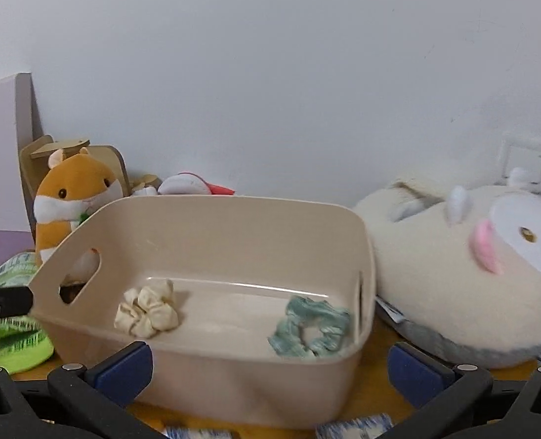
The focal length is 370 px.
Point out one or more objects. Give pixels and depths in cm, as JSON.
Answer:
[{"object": "large cream plush", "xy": [483, 274], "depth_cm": 27.1}, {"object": "white wall socket", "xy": [538, 163], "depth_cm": 46.1}]

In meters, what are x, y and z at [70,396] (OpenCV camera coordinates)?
(-0.046, 0.039, 0.068)

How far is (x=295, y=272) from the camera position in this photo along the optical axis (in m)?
0.421

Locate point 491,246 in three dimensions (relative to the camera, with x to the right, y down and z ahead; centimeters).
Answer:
(17.7, 1.7, 25.7)

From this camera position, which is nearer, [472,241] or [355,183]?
[472,241]

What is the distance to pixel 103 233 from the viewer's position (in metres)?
0.402

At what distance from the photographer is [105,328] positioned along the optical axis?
0.380 m

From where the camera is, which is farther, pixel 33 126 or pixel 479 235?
pixel 33 126

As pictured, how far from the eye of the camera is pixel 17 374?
32.9 centimetres

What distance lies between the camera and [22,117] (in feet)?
1.794

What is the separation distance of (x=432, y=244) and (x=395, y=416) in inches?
6.42

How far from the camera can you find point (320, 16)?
0.440 metres

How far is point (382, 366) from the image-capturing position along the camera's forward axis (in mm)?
341

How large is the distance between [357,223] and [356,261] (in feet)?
0.125

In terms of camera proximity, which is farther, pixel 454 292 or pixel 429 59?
pixel 429 59

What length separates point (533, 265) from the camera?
0.268 m

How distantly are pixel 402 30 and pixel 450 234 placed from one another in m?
0.292

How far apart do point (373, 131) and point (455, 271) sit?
0.918ft
